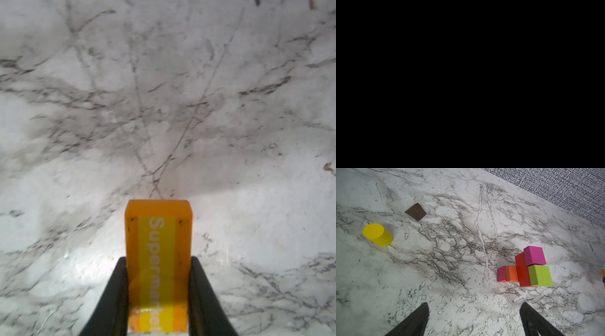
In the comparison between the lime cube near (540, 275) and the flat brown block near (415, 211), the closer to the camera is the lime cube.
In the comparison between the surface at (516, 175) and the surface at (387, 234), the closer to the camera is the surface at (387, 234).
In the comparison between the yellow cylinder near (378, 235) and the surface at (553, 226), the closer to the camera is the yellow cylinder near (378, 235).
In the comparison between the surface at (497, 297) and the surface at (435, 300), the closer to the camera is the surface at (435, 300).
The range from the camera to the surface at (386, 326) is 150 mm.
